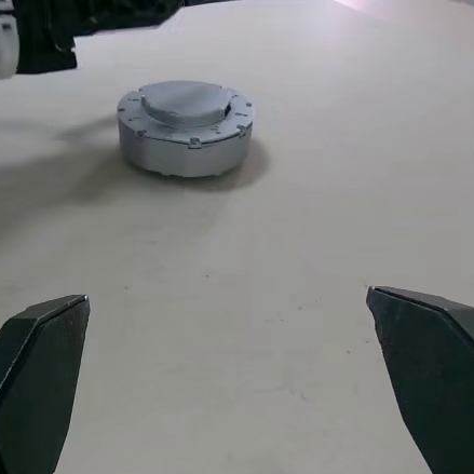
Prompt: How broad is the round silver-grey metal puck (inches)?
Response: About 3.7 in.

